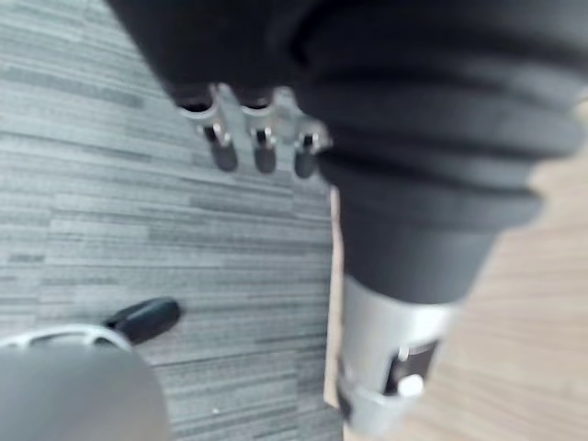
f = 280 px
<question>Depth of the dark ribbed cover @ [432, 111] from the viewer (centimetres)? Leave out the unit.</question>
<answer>4.2</answer>
